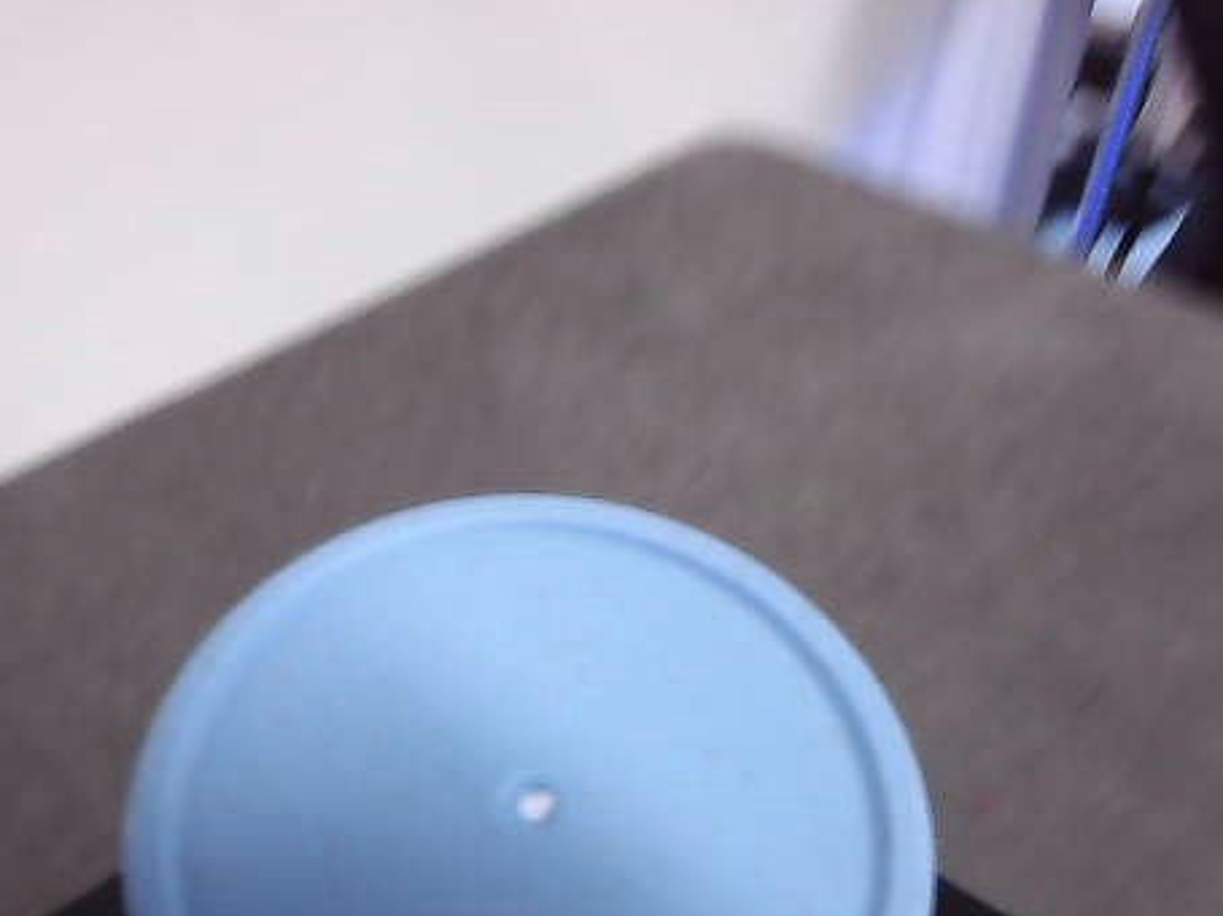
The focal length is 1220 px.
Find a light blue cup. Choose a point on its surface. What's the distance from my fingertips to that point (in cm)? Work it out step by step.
Where the fingertips would meet: at (514, 868), depth ≈ 13.3 cm
Light blue cup: at (529, 847), depth ≈ 8.9 cm
Ahead = object depth − fingertip depth = 8.9 − 13.3 = -4.4 cm
Right of the fingertips ≈ 0.1 cm
Down from the fingertips ≈ -1.1 cm
Total distance = √(ahead² + right² + down²) = √((-4.4)² + 0.1² + (-1.1)²) = 4.5 cm
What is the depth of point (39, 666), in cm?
62.2
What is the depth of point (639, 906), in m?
0.086
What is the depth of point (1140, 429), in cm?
72.7
